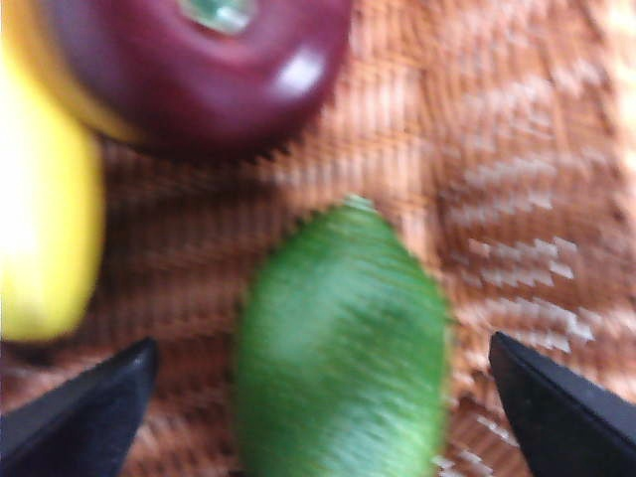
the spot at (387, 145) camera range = 14.8 cm
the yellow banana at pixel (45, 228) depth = 9.8 cm
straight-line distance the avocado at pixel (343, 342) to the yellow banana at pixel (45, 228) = 7.0 cm
